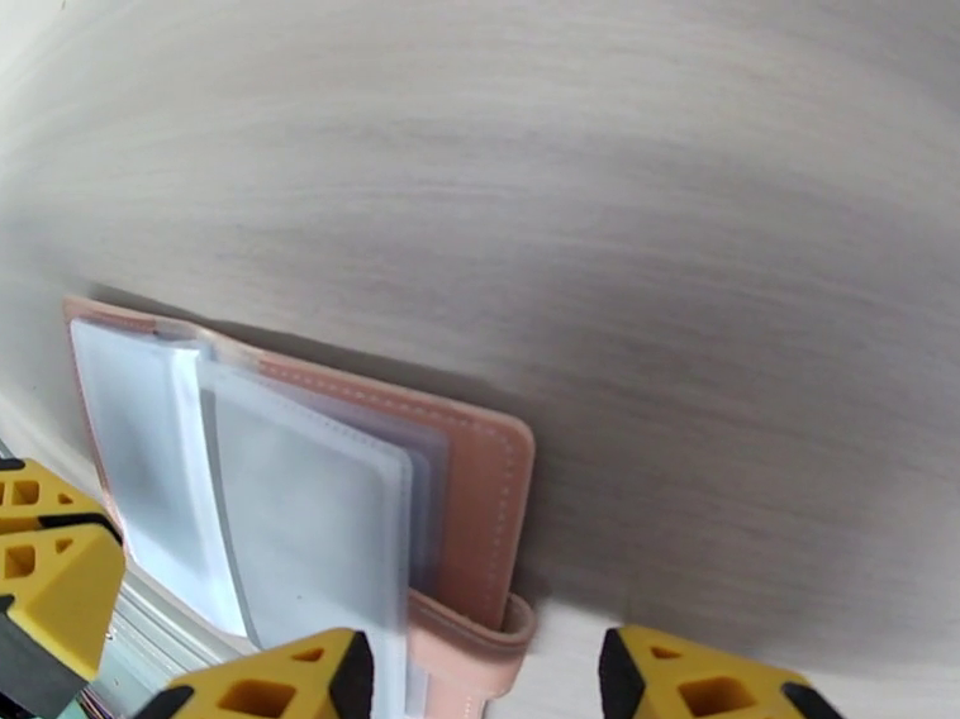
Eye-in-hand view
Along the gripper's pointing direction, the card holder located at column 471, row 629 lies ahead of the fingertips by 0.8 cm.
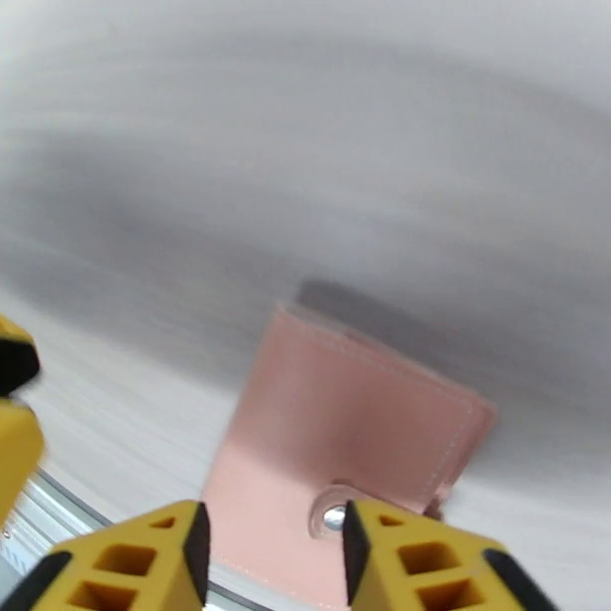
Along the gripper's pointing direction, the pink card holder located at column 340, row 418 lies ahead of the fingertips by 4.5 cm.
